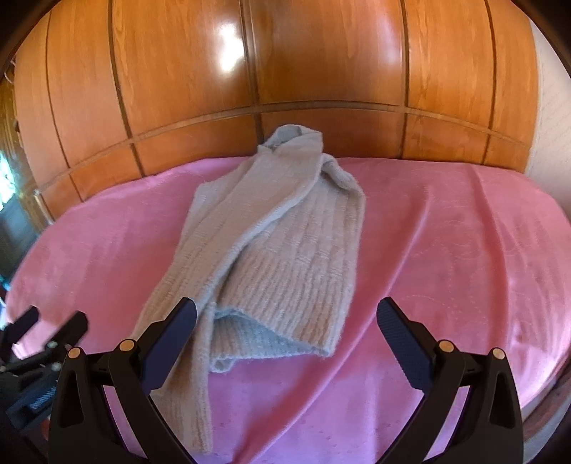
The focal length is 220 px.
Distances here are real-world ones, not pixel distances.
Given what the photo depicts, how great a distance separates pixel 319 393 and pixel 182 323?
129 mm

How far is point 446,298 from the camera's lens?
0.618ft

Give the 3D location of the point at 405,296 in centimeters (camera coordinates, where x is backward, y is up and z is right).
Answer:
(-20.3, -6.2, 12.9)

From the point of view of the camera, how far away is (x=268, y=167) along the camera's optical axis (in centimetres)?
33.9

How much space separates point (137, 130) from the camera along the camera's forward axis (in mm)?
465

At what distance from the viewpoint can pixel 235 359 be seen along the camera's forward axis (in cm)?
16.9

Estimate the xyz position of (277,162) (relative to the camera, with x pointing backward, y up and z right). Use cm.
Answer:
(-34.6, 12.3, -1.0)

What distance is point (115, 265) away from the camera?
0.901 ft

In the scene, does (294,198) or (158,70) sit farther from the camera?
(158,70)

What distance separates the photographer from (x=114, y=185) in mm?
568

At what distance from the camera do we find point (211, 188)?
349 mm

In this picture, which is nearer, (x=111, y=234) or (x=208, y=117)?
(x=111, y=234)

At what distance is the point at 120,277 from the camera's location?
254 mm

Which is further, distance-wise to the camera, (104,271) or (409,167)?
(409,167)

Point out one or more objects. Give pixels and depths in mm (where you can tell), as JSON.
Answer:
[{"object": "wooden wall", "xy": [321, 71], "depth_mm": 390}, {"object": "sweater", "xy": [278, 257]}, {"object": "pink bed", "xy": [446, 250], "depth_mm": 242}]

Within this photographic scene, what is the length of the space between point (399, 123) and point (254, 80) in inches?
14.76

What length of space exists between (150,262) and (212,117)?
1.264 ft

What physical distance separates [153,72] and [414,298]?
69.4 cm
